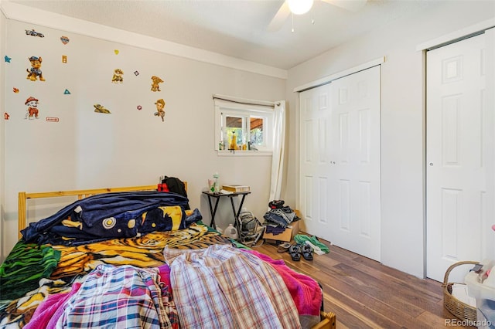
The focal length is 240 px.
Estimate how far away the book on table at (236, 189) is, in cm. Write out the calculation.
Endpoints: (222, 188), (250, 188)
Physical size ~ 35.6 cm
Size in the image = 250 - 222 = 28 px
Depth = focal length * physical size / size in the image = 240 * 35.6 / 28 = 305.1 cm
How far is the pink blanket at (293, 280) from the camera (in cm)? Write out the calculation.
Endpoints: (254, 250), (313, 315)
Physical size ~ 38.6 cm
Size in the image = sqrt((313 - 254)**2 + (315 - 250)**2) = 88 px
Depth = focal length * physical size / size in the image = 240 * 38.6 / 88 = 105.3 cm
